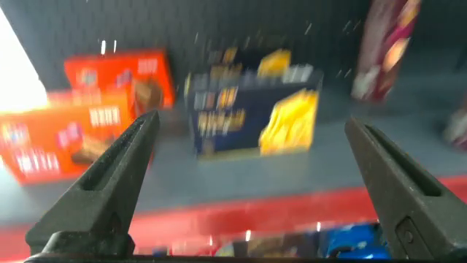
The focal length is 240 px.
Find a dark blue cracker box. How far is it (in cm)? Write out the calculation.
Pixel: (252, 112)
Edges: (189, 118), (316, 107)
Size in pixels = sqrt((316 - 189)^2 + (118 - 107)^2) = 127 px
Real size: about 15.9 cm
Depth = focal length * real size / size in pixels = 240 * 15.9 / 127 = 30.0 cm
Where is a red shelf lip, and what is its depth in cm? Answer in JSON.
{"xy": [216, 222], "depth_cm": 27.0}
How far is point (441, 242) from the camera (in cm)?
6.5
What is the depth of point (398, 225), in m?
0.08
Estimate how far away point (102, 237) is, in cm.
6.6
